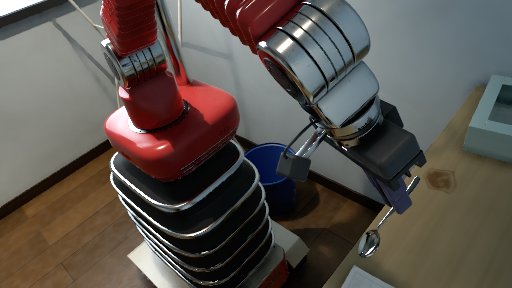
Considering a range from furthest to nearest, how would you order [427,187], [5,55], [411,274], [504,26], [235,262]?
[5,55] > [235,262] > [504,26] > [427,187] > [411,274]

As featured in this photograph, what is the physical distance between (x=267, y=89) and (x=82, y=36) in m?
1.13

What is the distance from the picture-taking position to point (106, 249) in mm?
1737

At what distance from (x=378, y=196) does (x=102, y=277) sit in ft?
4.25

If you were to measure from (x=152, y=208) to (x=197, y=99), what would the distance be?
0.35 metres

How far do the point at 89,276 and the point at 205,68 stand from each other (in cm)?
118.0

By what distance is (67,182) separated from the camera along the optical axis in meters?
2.17

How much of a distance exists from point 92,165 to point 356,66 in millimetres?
2247

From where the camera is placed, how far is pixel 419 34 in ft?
3.42

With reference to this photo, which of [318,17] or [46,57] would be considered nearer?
[318,17]

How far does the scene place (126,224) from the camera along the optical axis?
6.033ft

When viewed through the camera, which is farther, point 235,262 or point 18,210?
point 18,210

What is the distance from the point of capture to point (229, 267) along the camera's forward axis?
1.15 m

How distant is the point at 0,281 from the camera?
1695mm

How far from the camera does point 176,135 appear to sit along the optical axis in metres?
0.93

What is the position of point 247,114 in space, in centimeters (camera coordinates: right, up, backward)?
(-4.6, 16.0, -194.1)

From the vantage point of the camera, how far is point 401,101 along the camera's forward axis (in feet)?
4.00

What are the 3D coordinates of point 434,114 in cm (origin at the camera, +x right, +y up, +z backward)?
(58.0, 9.6, -116.0)

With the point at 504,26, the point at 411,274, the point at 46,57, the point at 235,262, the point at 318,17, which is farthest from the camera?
the point at 46,57

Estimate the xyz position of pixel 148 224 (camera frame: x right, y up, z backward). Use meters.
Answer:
(-0.344, -0.258, -1.143)

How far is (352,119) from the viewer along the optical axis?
351 millimetres

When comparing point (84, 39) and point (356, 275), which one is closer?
point (356, 275)

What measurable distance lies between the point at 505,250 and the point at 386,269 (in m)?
0.21
